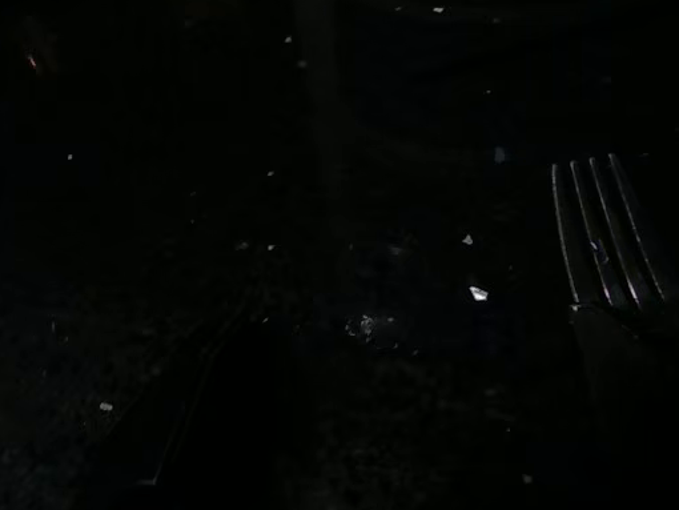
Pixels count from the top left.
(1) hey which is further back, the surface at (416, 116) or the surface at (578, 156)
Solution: surface at (416, 116)
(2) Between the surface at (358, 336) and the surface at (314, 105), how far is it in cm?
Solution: 8.6
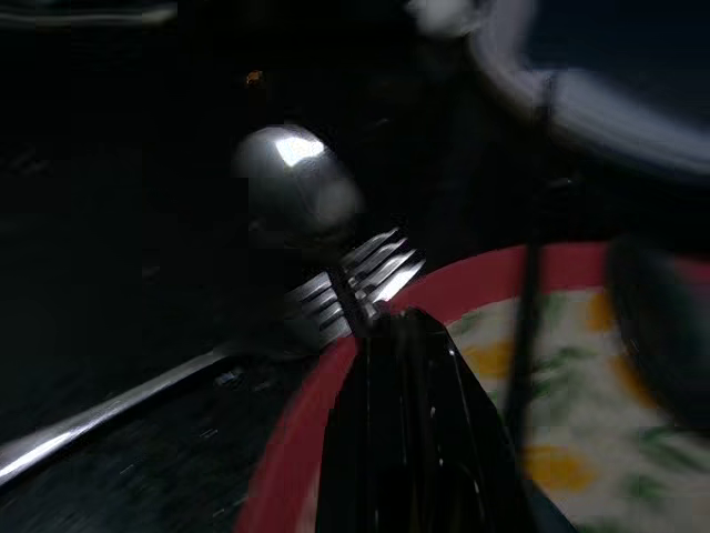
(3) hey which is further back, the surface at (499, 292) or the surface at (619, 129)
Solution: surface at (619, 129)
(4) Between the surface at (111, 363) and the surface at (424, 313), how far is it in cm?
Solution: 11.4
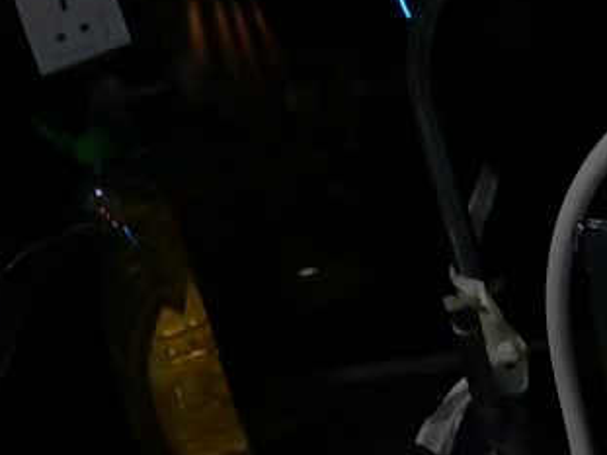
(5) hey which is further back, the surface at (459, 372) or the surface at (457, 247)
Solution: surface at (459, 372)
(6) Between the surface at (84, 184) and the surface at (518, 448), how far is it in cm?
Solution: 30.7
